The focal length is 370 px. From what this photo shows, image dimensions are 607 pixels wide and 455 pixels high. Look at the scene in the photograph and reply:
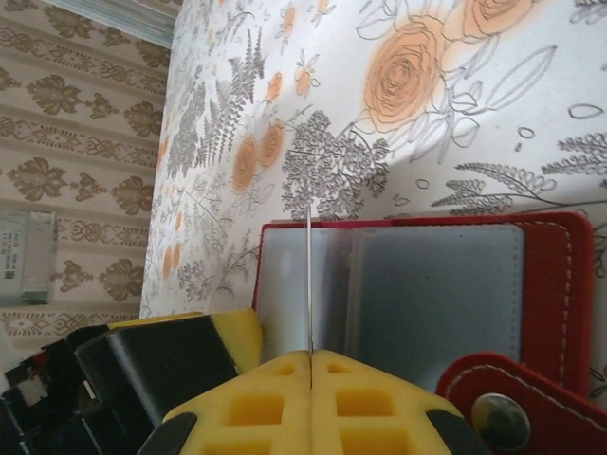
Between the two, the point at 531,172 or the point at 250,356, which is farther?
the point at 250,356

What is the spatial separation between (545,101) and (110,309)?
2.063ft

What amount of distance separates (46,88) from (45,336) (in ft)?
1.248

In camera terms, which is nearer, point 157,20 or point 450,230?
point 450,230

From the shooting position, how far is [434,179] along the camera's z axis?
11.9 centimetres

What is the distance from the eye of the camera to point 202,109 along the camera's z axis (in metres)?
0.387

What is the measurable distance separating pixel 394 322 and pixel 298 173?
0.106 m

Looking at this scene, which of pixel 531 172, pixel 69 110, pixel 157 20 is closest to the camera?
pixel 531 172

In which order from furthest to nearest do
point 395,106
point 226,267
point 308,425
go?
point 226,267 > point 395,106 > point 308,425

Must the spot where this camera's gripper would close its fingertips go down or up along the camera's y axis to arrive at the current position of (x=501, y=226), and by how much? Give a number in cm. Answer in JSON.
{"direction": "up", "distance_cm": 3.6}

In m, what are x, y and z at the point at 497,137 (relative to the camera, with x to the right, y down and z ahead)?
(0.053, -0.025, 0.102)

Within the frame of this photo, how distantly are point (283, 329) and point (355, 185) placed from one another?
6.7 centimetres

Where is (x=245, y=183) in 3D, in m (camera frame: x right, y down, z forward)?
(-0.042, -0.030, 0.256)

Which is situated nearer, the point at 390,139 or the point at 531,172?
the point at 531,172

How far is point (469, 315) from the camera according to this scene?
0.093 m

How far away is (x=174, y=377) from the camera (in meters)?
0.132

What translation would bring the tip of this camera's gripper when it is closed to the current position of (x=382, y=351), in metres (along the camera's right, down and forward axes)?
(0.022, 0.002, 0.020)

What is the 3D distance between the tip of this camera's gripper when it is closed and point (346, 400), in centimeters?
2.3

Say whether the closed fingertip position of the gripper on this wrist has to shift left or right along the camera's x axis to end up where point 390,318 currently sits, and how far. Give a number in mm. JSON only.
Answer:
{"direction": "right", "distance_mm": 24}

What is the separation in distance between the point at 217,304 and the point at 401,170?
185mm

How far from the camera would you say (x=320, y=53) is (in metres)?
0.193

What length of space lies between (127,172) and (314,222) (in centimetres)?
55.7

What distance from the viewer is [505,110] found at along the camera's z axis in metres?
0.102

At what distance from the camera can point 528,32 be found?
0.099 metres

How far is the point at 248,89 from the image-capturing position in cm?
27.7

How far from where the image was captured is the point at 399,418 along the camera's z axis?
0.201 feet

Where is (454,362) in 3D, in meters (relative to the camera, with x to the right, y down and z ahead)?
(0.037, 0.034, 0.091)
